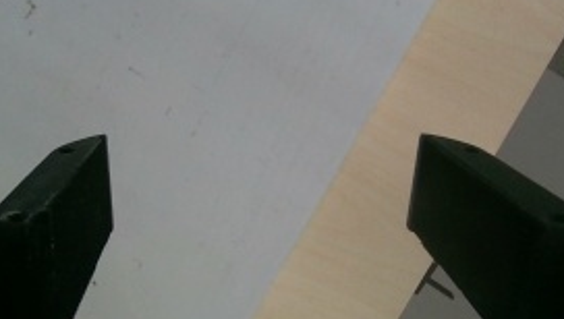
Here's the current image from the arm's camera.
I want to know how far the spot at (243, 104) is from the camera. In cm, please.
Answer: 36.1
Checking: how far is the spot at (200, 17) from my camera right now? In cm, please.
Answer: 34.8
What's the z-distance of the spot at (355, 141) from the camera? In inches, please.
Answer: 15.5
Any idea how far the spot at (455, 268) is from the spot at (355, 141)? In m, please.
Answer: 0.301
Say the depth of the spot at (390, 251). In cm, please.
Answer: 41.2
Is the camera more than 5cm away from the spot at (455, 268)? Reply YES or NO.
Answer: YES
